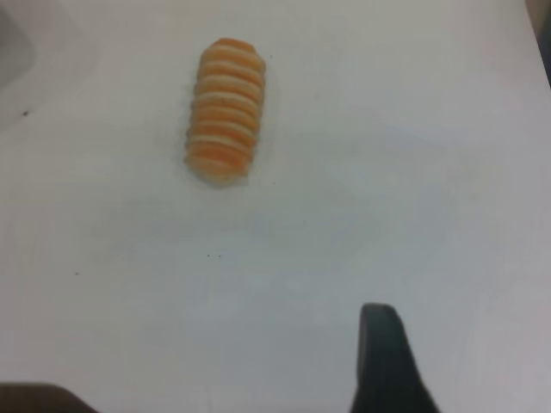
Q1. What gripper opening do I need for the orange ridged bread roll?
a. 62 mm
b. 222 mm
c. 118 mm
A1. a

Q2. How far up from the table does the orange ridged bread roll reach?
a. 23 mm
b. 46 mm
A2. b

